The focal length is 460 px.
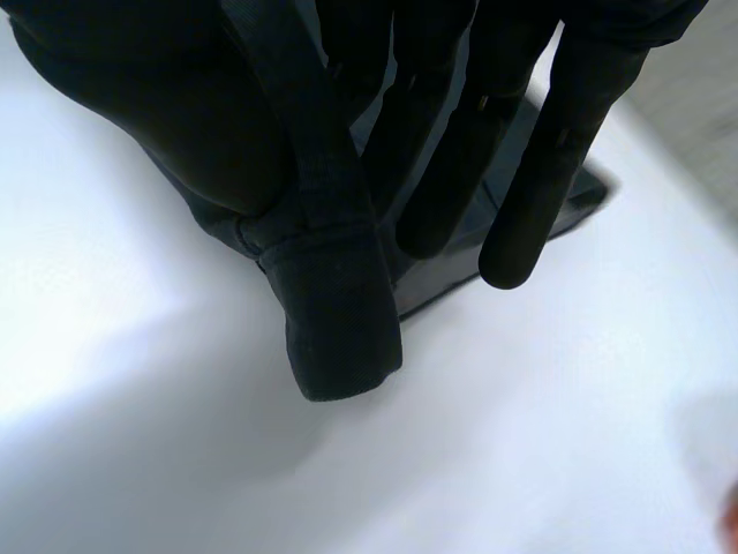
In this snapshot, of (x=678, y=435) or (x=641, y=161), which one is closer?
(x=678, y=435)

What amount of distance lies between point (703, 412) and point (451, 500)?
24.7 centimetres

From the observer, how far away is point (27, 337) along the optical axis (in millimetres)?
208

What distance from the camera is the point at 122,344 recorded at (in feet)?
0.722

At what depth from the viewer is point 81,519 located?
18.5cm

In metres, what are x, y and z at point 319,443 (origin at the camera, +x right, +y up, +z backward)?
(-0.023, -0.086, -0.230)

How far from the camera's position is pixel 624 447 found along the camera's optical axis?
300mm

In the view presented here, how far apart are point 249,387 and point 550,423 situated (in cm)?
18.9

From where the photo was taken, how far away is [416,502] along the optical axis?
0.765ft

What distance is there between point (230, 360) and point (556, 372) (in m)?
0.218

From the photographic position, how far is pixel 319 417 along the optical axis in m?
0.237

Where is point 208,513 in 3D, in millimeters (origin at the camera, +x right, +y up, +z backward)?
(-69, -106, -200)

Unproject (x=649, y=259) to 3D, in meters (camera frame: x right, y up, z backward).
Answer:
(0.290, 0.014, -0.460)

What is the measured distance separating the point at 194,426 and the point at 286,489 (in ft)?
0.174

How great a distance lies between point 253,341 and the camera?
243 millimetres

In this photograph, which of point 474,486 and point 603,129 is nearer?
point 474,486

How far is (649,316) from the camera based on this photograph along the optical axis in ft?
1.310

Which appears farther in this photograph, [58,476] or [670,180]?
[670,180]

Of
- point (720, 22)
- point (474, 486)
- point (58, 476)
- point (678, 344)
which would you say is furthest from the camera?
point (720, 22)

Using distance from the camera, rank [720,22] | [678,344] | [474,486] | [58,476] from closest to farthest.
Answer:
[58,476], [474,486], [678,344], [720,22]

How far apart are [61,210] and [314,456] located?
0.187 meters

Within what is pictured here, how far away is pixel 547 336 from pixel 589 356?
0.040 metres

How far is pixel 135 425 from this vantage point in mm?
206
